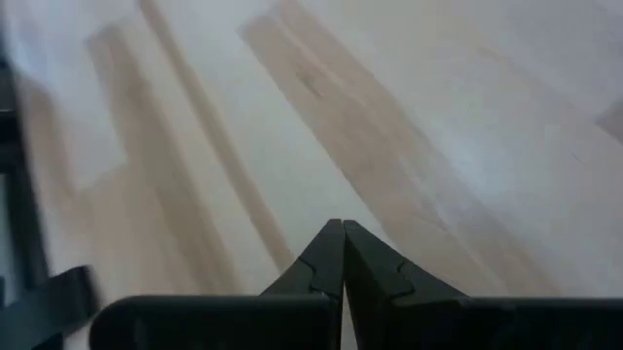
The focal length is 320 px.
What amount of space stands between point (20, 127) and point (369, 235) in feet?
0.73

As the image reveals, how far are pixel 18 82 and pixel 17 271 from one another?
0.442ft

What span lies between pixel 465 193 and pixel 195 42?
0.553 feet

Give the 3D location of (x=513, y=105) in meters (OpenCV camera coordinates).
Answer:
(0.083, -0.030, 0.130)

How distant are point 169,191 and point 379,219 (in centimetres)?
10.0

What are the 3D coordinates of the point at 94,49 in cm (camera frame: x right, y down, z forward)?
(-14.4, -8.4, 20.6)

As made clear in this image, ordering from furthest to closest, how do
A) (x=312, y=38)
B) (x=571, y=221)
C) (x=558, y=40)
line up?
(x=312, y=38) → (x=558, y=40) → (x=571, y=221)

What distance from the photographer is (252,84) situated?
0.17 metres

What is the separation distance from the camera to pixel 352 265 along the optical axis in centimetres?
8.6

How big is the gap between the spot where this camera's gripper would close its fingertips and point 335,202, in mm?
24

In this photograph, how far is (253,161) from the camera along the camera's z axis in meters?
0.15

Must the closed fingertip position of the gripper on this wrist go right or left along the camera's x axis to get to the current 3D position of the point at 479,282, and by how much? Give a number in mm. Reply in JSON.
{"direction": "right", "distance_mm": 48}

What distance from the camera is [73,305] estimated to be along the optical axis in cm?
13.4

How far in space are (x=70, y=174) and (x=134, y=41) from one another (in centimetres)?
9.2

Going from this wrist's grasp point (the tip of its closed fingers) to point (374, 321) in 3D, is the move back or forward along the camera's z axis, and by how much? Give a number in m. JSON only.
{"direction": "back", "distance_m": 0.039}

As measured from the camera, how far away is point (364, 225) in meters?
0.13

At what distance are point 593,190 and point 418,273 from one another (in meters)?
0.09

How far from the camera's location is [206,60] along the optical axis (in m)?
0.18

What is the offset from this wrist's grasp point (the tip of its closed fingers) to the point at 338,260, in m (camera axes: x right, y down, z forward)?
(-0.005, 0.001, -0.035)

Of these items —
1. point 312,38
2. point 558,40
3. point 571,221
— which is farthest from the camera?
point 312,38

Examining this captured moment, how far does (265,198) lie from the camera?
0.14 m

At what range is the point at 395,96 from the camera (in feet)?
0.47

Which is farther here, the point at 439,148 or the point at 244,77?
the point at 244,77

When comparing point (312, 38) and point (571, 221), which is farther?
point (312, 38)

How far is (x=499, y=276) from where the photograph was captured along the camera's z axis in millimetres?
109

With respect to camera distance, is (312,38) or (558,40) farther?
(312,38)

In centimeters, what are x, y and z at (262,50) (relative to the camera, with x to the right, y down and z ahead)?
(-2.8, -6.9, 17.3)
